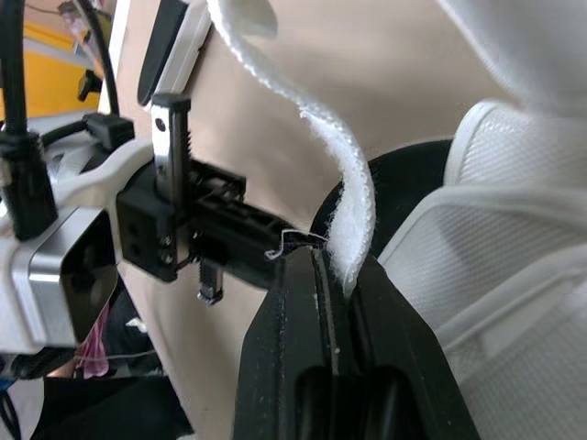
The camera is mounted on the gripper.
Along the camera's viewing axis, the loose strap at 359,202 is 7.4 cm out.
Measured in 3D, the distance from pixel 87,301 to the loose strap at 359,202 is 11.5 cm.
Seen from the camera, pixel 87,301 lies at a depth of 13.5 cm.
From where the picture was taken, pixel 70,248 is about 12.0 cm away.
